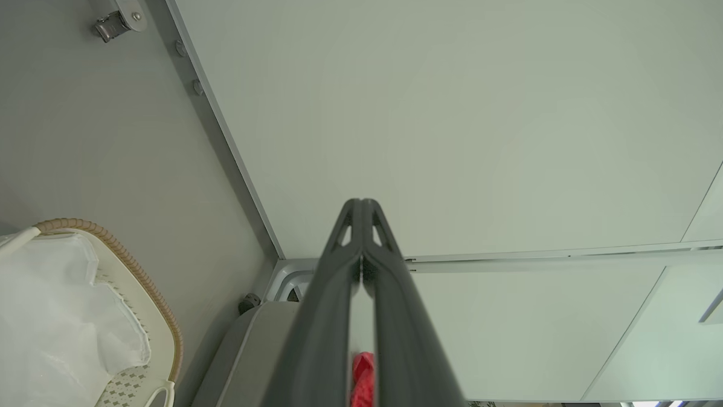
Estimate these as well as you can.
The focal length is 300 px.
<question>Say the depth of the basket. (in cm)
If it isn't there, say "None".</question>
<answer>It's roughly 38.7 centimetres from the lens.</answer>
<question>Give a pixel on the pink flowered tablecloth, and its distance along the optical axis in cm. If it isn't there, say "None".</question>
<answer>None</answer>
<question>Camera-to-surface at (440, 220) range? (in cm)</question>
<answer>The surface at (440, 220) sits about 80.0 centimetres away.</answer>
